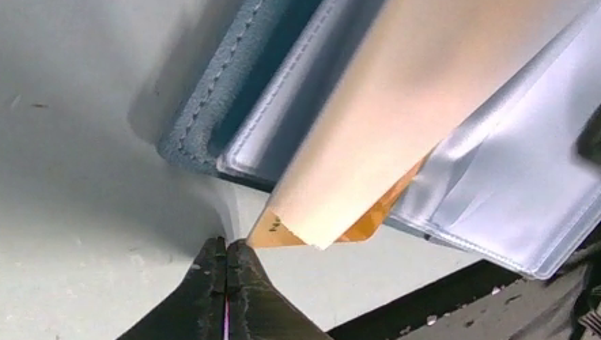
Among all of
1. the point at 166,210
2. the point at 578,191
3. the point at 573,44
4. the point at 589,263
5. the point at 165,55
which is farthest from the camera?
the point at 589,263

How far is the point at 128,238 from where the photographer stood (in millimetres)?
133

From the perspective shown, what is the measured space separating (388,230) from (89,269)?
3.68 inches

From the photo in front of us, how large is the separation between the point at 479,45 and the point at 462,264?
0.351 ft

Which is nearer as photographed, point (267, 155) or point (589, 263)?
point (267, 155)

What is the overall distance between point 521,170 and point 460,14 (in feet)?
0.225

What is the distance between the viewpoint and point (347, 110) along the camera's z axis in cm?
12.8

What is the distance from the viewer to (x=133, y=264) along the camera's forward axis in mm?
139

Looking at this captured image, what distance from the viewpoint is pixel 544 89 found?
171 millimetres

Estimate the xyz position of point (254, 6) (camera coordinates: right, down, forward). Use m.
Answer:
(-0.009, -0.032, 0.114)

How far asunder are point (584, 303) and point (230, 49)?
0.249m

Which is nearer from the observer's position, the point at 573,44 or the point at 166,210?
the point at 166,210

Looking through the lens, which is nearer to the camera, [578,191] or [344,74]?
[344,74]

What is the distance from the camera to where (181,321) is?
0.299 ft

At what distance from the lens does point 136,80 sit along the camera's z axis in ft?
0.368

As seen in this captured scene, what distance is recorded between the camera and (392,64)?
12.7cm

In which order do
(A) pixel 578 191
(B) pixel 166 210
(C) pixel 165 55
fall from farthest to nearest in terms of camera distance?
1. (A) pixel 578 191
2. (B) pixel 166 210
3. (C) pixel 165 55

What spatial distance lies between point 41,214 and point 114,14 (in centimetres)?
4.5

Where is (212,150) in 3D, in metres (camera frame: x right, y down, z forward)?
(-0.019, -0.004, 0.125)

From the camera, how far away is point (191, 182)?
134 millimetres

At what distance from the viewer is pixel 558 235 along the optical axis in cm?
19.7

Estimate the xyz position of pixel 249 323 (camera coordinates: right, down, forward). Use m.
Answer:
(-0.008, 0.024, 0.091)

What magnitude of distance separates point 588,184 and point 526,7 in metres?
0.077
